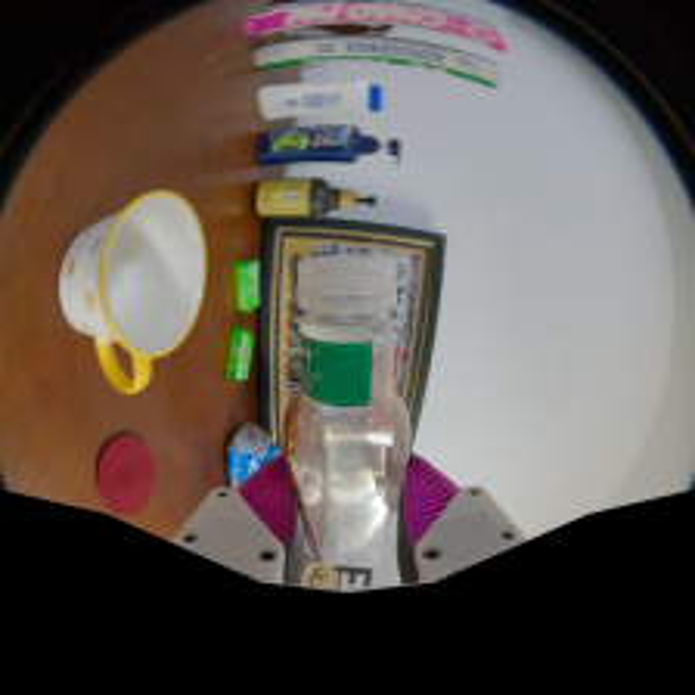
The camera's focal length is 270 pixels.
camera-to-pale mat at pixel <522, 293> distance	54 cm.
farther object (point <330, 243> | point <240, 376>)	Point <330, 243>.
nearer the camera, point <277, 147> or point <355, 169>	Point <277, 147>.
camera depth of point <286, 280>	49 cm.
